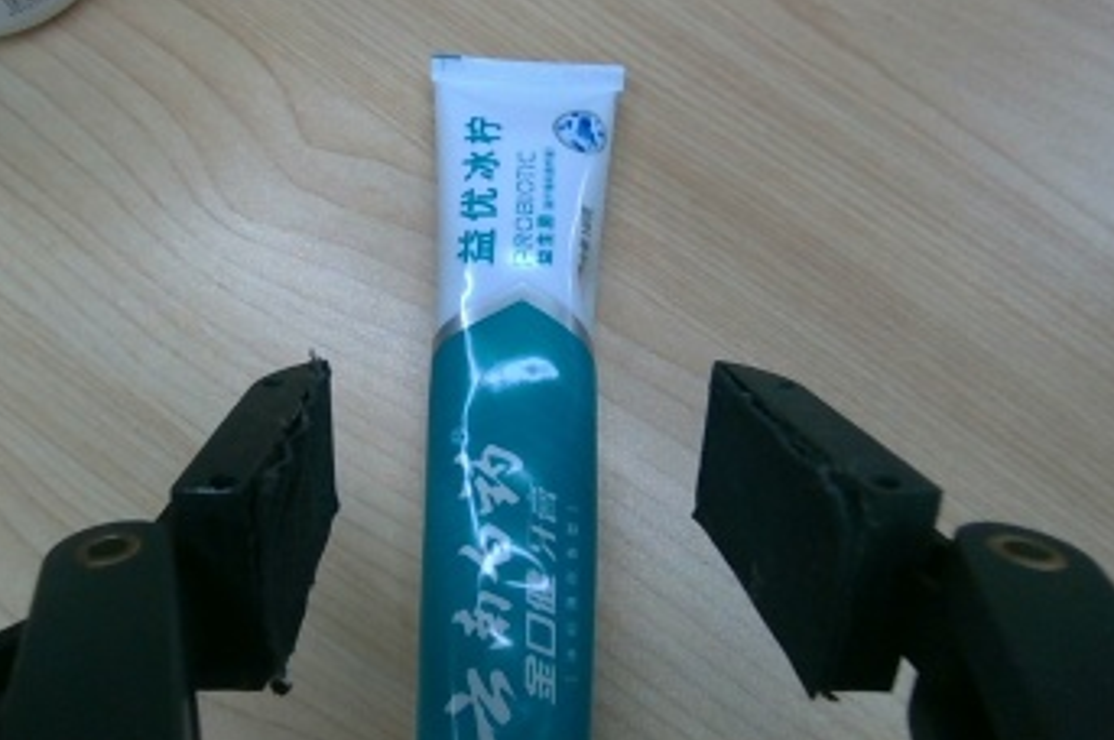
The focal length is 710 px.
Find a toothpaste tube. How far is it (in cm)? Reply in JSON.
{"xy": [524, 111], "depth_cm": 16.1}
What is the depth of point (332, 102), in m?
0.18
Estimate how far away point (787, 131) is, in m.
0.17
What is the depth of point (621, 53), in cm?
18.0
